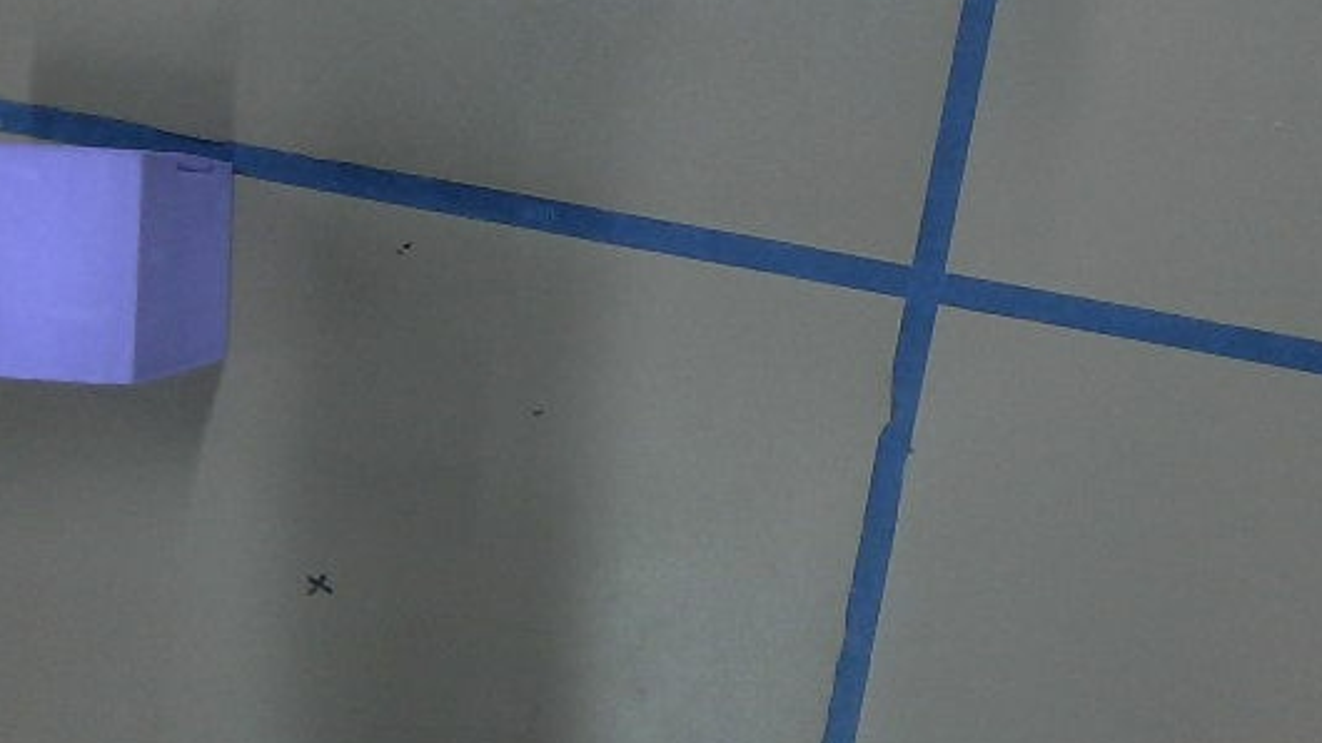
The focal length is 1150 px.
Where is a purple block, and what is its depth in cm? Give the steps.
Location: (61, 263)
Opposite edges: (62, 379), (73, 147)
Span in the image = √((73 - 62)² + (379 - 147)²) = 232 px
Actual span ≈ 5.9 cm
Depth = focal length × actual span / span in the image = 1150 × 5.9 / 232 = 29.2 cm
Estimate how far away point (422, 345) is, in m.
0.358
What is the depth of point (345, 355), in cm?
35.7
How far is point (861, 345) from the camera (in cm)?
36.0
